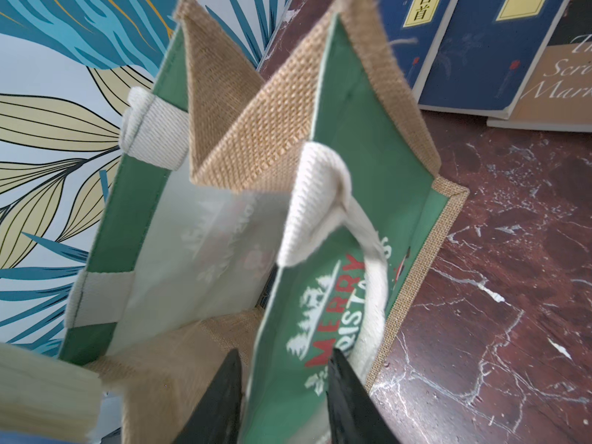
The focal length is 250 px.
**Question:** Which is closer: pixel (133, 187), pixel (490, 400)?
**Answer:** pixel (133, 187)

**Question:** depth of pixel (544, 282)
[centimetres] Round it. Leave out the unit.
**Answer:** 22

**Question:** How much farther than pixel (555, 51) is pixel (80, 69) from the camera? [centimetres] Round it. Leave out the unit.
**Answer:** 9

